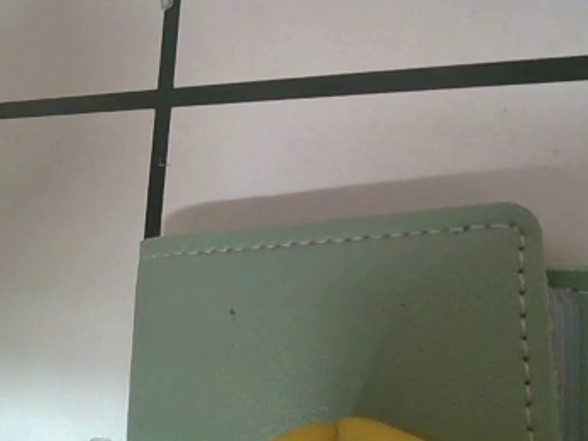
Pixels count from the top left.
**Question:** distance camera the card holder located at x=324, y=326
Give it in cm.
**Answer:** 11.6 centimetres.

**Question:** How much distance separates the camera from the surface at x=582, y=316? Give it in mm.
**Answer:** It's 96 millimetres away.

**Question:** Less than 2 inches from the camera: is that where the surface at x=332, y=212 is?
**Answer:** no

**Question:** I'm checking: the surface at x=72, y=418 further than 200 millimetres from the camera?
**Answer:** no

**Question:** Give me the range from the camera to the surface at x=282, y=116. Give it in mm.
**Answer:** 123 millimetres or so.

